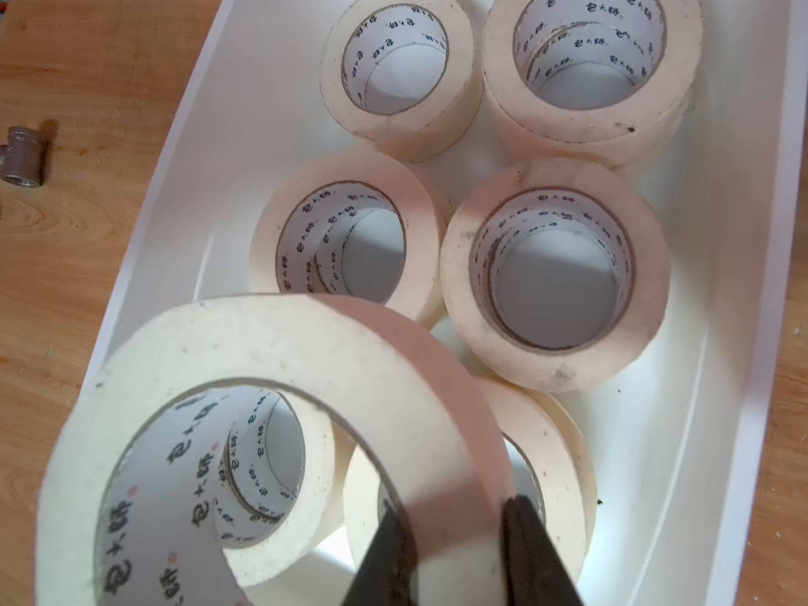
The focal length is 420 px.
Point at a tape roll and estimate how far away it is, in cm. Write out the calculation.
Position in the image: (407, 13)
Edges: (335, 24), (477, 107)
Size in pixels = sqrt((477 - 335)^2 + (107 - 24)^2) = 164 px
Real size ≈ 12.2 cm
Depth = focal length * real size / size in pixels = 420 * 12.2 / 164 = 31.2 cm
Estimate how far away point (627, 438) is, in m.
0.253
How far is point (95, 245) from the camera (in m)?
0.376
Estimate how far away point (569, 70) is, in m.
0.301
